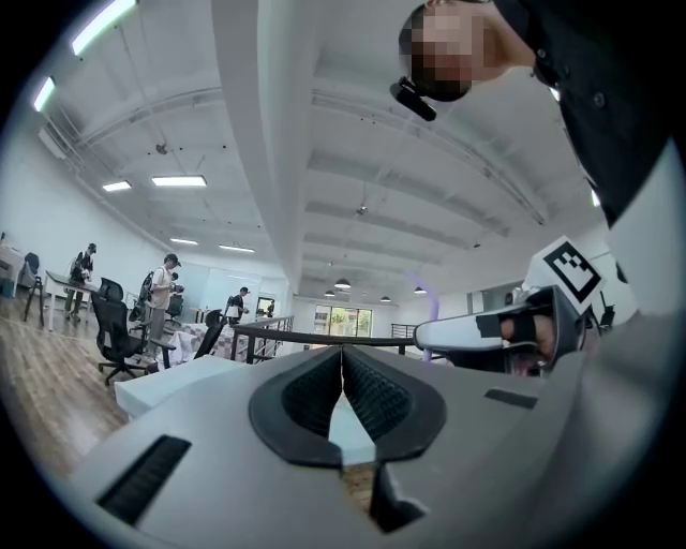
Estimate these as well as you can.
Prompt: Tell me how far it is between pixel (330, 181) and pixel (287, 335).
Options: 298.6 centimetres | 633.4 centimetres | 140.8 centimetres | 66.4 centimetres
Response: 298.6 centimetres

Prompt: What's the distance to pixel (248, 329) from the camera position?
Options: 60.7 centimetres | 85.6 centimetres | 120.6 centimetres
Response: 120.6 centimetres

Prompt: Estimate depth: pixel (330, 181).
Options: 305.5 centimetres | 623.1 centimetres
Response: 305.5 centimetres

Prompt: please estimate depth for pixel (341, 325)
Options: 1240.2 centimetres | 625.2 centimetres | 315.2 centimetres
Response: 625.2 centimetres

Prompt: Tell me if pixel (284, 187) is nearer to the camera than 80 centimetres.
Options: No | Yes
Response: No

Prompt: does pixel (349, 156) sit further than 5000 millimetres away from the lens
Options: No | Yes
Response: No

